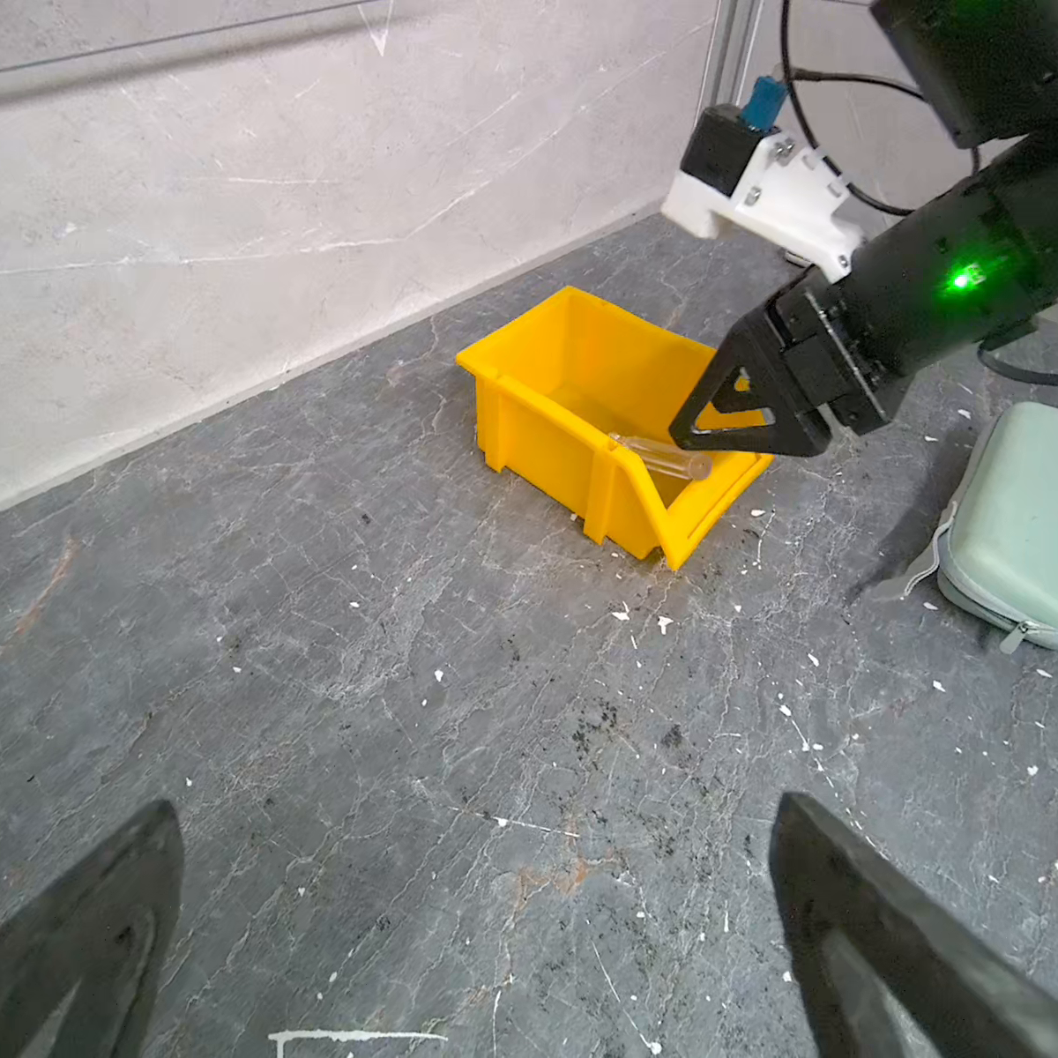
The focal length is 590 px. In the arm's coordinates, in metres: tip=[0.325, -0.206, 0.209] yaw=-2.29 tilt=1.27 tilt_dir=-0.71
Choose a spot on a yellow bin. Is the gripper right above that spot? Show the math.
Yellow bin: pixel (581, 372)
Spot straight below the gripper: (498, 1032)
Gap right in the picture ≈ 0.076 m
Gap up in the picture ≈ 0.361 m
Picture right, in the arm's axes = (cos(yaw), sin(yaw)) = (cos(-2.29), sin(-2.29)) = (-0.659, -0.752)
Picture up, in the arm's axes = (-sin(yaw), cos(yaw)) = (0.752, -0.659)
Move = gap right × picture right + gap up × picture up = 0.076 × (-0.659, -0.752) + 0.361 × (0.752, -0.659) = (0.221, -0.295) m
New position = tip + move = (0.325, -0.206) + (0.221, -0.295) = (0.546, -0.501) m
Distance to move = √(0.221² + (-0.295)²) = 0.369 m
Lined up (within 0.02 m)? 0.369 ≥ 0.02, so no
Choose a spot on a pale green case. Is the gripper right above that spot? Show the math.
Pale green case: pixel (1028, 541)
Spot straight below the gripper: (498, 1032)
Gap right in the picture ≈ 0.310 m
Gap up in the picture ≈ 0.196 m
Picture right, in the arm's axes = (cos(yaw), sin(yaw)) = (cos(-2.29), sin(-2.29)) = (-0.659, -0.752)
Picture up, in the arm's axes = (-sin(yaw), cos(yaw)) = (0.752, -0.659)
Move = gap right × picture right + gap up × picture up = 0.310 × (-0.659, -0.752) + 0.196 × (0.752, -0.659) = (-0.057, -0.362) m
New position = tip + move = (0.325, -0.206) + (-0.057, -0.362) = (0.268, -0.568) m
Distance to move = √((-0.057)² + (-0.362)²) = 0.366 m
Lined up (within 0.02 m)? 0.366 ≥ 0.02, so no
